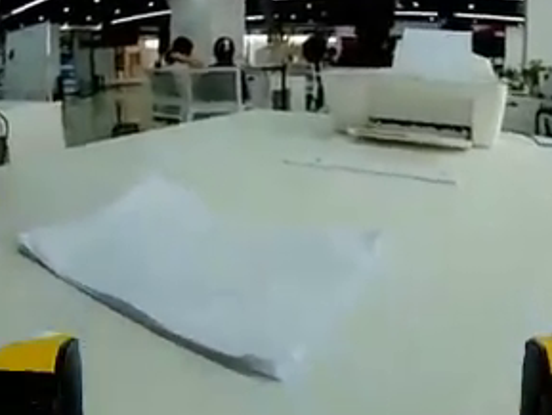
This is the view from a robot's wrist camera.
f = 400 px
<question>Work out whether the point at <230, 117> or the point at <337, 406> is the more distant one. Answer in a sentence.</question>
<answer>The point at <230, 117> is more distant.</answer>
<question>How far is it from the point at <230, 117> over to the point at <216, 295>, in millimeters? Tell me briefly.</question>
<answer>Straight line: 986 millimetres.</answer>
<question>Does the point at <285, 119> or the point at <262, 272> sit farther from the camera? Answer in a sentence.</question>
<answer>The point at <285, 119> is the more distant one.</answer>
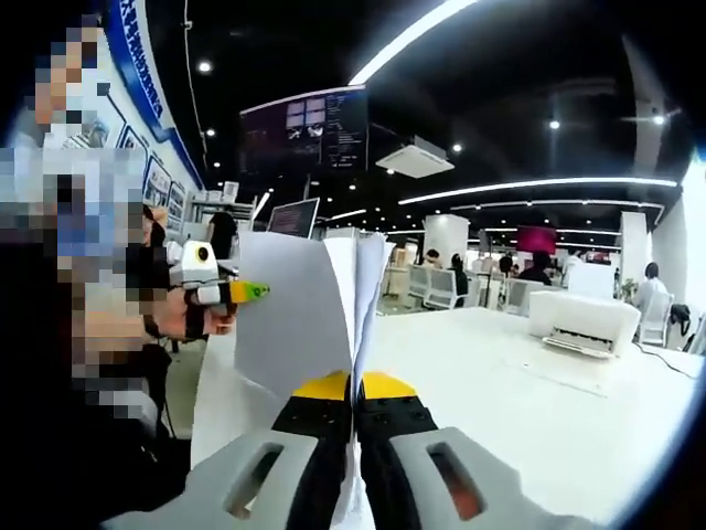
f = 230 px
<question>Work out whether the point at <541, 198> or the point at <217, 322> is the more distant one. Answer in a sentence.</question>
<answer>The point at <541, 198> is more distant.</answer>
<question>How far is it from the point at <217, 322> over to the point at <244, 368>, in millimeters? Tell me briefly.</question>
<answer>Straight line: 80 millimetres.</answer>
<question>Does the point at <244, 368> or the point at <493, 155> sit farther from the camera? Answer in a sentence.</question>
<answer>The point at <493, 155> is the more distant one.</answer>
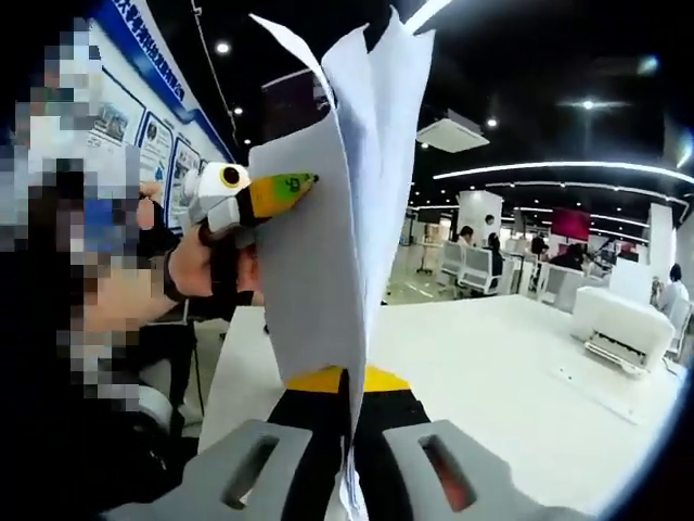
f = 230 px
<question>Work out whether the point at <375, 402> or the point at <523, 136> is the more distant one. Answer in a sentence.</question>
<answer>The point at <523, 136> is more distant.</answer>
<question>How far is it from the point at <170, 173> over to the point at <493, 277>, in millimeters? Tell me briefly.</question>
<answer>Straight line: 4020 millimetres.</answer>
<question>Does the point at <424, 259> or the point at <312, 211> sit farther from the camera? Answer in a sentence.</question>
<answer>The point at <424, 259> is the more distant one.</answer>
